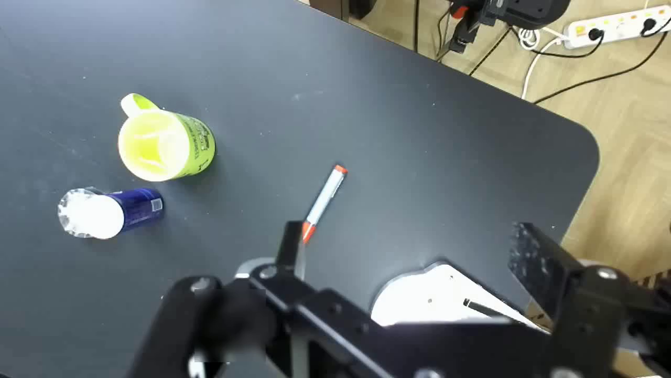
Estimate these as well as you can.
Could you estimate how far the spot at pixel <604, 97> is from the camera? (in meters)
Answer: 1.302 m
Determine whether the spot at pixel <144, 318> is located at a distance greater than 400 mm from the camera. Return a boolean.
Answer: True
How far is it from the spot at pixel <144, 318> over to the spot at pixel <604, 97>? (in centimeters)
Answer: 148.6 cm
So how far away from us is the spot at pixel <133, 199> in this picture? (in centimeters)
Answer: 50.2 cm
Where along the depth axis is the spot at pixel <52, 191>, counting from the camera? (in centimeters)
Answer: 56.9 cm
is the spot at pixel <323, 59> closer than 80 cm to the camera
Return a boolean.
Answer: True
